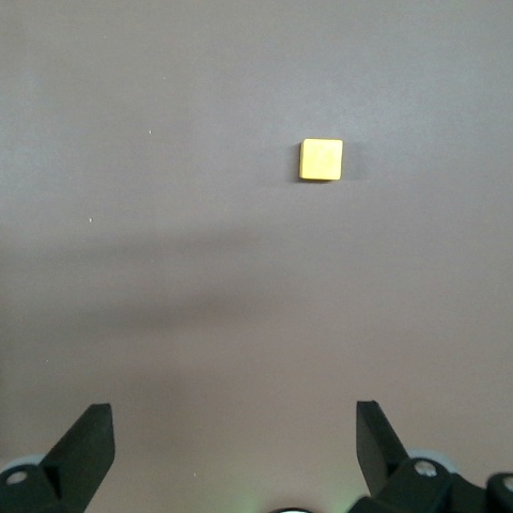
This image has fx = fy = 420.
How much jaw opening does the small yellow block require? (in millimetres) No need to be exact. 54
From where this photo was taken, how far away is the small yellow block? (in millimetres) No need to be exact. 541
